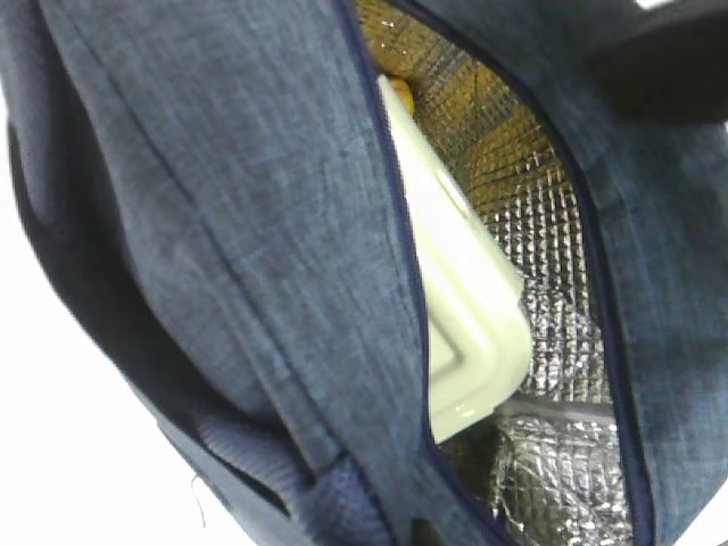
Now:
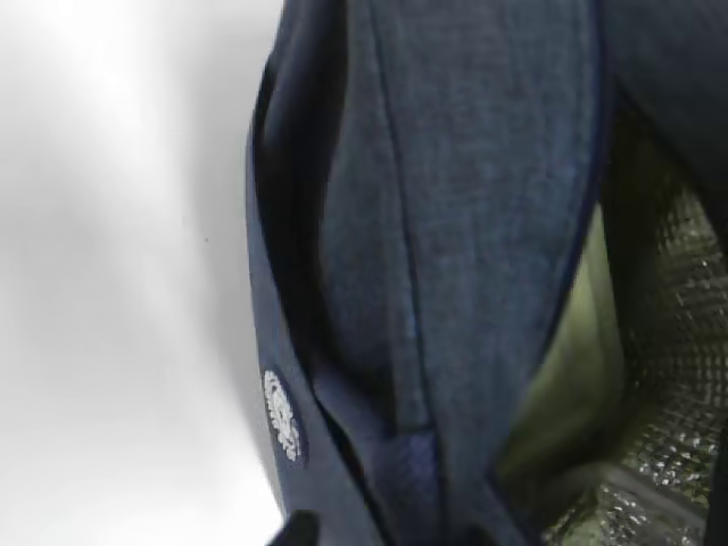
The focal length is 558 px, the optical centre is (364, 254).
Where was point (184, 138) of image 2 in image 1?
out of view
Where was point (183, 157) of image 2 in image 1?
out of view
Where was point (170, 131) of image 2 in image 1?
out of view
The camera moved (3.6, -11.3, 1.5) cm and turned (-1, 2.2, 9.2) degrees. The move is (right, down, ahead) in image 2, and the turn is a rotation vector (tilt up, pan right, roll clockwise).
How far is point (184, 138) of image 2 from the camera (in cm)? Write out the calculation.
Match in image 1: out of view, so can't triangulate
Depth by eye ≈ 24.9 cm
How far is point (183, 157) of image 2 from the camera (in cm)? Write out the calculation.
Match in image 1: out of view, so can't triangulate
Depth by eye ≈ 24.8 cm
